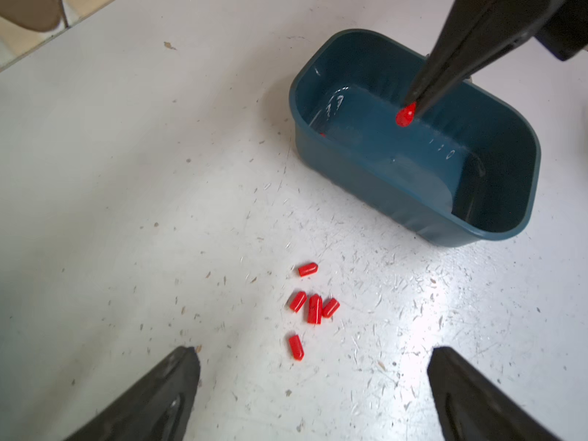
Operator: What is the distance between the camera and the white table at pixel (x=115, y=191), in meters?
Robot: Roughly 0.253 meters
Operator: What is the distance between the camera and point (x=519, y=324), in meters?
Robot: Roughly 0.228 meters
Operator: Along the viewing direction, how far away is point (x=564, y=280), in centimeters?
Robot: Roughly 24.7 centimeters
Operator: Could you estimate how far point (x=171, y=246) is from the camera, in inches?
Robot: Roughly 9.3 inches
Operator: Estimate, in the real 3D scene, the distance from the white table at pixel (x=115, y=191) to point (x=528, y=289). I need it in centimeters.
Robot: Roughly 43.1 centimeters
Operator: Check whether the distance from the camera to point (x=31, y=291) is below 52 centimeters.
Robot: Yes
